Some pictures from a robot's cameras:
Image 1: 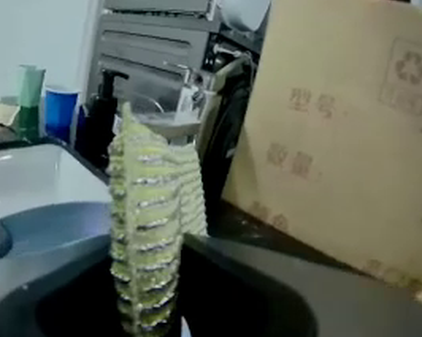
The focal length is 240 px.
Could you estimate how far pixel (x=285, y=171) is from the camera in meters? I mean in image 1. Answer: 0.313 m.
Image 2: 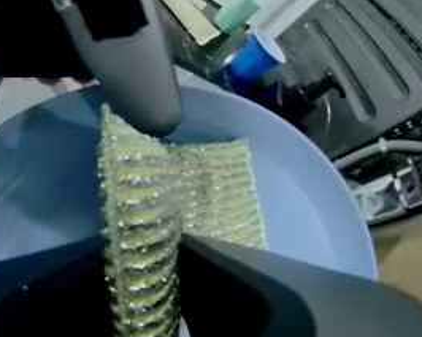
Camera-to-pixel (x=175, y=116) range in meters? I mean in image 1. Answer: 0.268 m.
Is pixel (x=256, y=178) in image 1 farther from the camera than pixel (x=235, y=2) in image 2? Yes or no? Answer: No.
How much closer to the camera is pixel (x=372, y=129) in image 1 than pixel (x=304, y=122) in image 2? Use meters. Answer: 0.094 m.
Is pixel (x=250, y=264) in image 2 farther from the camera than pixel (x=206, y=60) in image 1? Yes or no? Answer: No.
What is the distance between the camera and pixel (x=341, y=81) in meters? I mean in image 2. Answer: 0.607 m.
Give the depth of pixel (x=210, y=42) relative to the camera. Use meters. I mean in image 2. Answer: 0.399 m.
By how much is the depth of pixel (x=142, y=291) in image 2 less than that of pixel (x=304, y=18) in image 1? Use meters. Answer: 0.158 m.
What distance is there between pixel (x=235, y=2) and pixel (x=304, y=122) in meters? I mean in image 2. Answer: 0.279 m.
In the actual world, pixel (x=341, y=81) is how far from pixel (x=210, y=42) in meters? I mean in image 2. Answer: 0.418 m.
